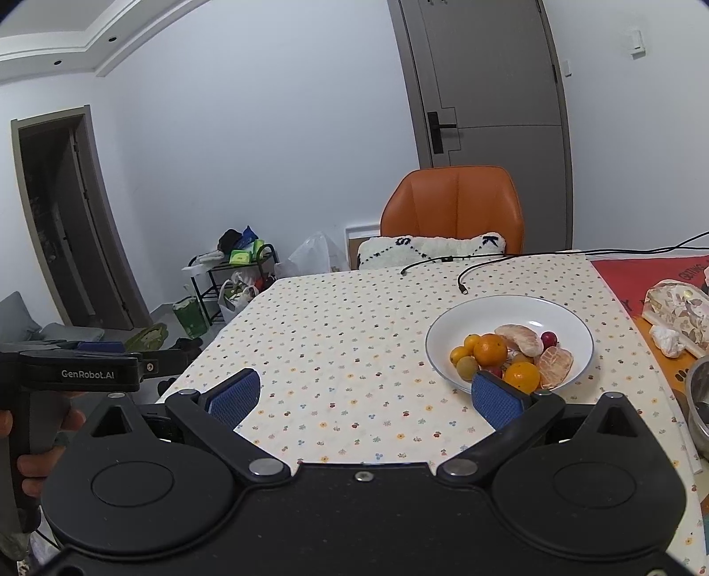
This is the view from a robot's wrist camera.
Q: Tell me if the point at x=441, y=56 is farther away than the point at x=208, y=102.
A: No
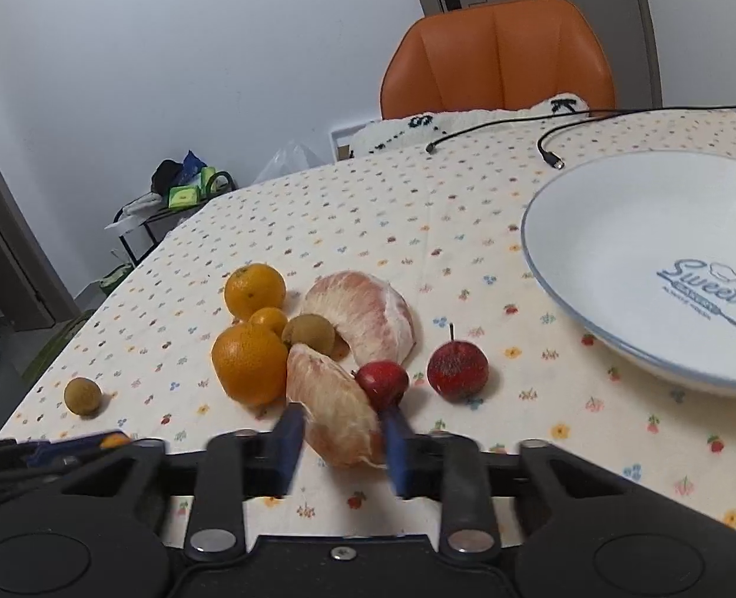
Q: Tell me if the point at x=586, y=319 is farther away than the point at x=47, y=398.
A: No
